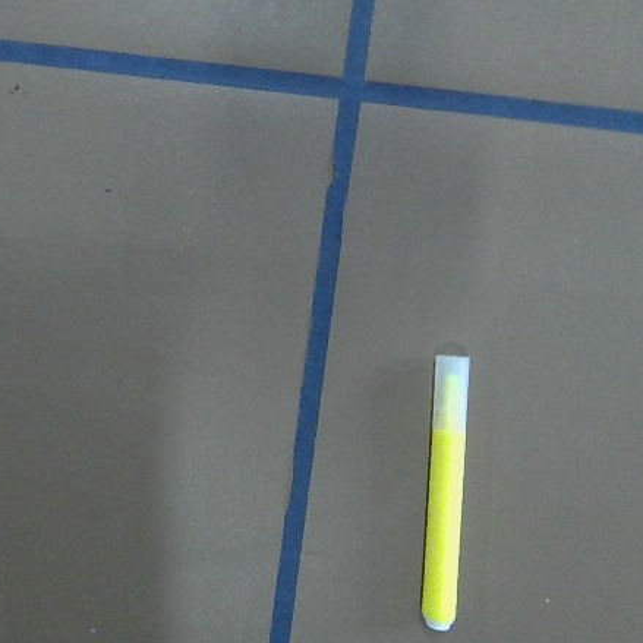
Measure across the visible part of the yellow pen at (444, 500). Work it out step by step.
True size ≈ 13.6 cm
Opposite edges: (437, 630), (453, 356)
Apparent size = √((453 − 437)² + (630 − 356)²) = 274 px
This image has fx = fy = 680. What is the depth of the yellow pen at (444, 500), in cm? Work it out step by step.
Distance from the camera = focal length × true size ÷ apparent size = 680 × 13.6 ÷ 274 = 33.8 cm
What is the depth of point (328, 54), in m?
0.321
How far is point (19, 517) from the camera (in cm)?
33.8
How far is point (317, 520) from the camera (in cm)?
33.5
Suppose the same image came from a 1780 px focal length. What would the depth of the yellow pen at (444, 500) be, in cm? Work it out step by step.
Distance from the camera = focal length × true size ÷ apparent size = 1780 × 13.6 ÷ 274 = 88.4 cm
